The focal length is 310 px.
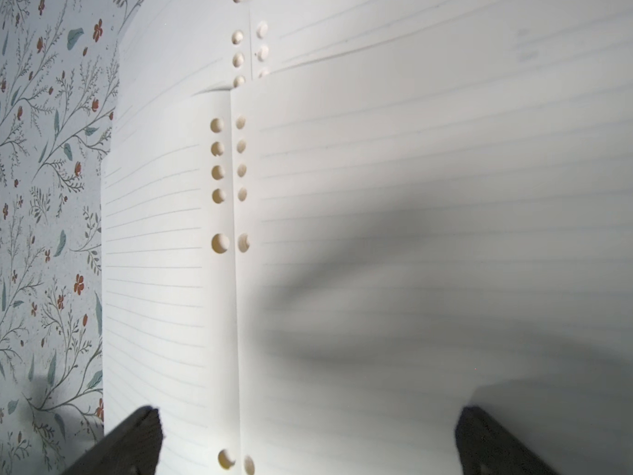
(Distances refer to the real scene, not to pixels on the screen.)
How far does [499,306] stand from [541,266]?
1.6 cm

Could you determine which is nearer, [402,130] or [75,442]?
[402,130]

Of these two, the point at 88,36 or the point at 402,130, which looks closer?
the point at 402,130

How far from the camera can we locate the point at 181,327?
0.488 ft

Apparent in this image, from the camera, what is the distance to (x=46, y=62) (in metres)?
0.317

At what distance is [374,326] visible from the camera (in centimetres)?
11.2

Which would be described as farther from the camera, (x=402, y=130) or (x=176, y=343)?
(x=176, y=343)

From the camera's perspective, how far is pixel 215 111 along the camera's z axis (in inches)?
5.81

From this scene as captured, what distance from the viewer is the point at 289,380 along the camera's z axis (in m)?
0.127

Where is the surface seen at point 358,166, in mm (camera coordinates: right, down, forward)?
(15, -24, 115)

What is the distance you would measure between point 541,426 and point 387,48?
123mm

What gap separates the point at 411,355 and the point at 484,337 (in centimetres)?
2.4

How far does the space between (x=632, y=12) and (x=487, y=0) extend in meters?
0.036

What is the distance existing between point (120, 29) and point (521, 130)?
29.6cm

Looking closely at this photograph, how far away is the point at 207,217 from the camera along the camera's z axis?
145 mm

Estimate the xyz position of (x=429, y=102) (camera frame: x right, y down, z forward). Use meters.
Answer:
(0.038, -0.042, 0.105)

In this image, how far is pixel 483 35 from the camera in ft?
0.321

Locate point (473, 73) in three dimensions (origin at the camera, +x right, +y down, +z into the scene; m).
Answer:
(0.049, -0.048, 0.099)

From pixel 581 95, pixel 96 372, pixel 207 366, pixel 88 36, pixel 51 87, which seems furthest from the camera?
pixel 51 87

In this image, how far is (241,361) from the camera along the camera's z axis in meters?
0.136

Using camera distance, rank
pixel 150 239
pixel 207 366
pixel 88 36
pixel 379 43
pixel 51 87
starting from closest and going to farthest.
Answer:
pixel 379 43
pixel 207 366
pixel 150 239
pixel 88 36
pixel 51 87

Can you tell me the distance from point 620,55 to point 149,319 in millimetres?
209

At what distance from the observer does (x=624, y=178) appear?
81mm
